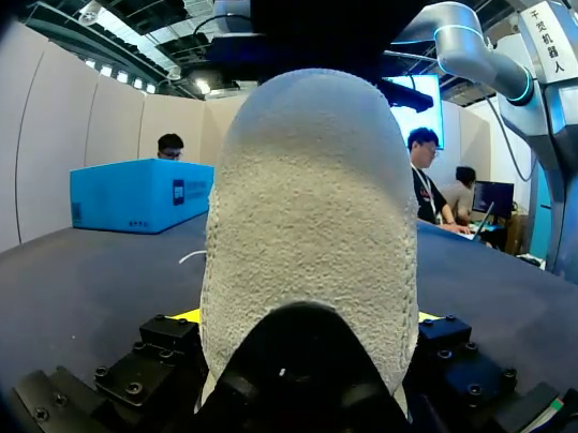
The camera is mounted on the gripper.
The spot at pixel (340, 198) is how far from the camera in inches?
roughly 2.4 inches
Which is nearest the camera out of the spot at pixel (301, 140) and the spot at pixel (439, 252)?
the spot at pixel (301, 140)
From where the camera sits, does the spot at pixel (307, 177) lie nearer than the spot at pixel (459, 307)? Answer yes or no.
yes
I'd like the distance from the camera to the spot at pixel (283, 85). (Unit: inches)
roughly 2.6 inches
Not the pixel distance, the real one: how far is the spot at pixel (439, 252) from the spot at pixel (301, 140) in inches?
roughly 13.4 inches
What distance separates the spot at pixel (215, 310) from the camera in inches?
roughly 2.4 inches
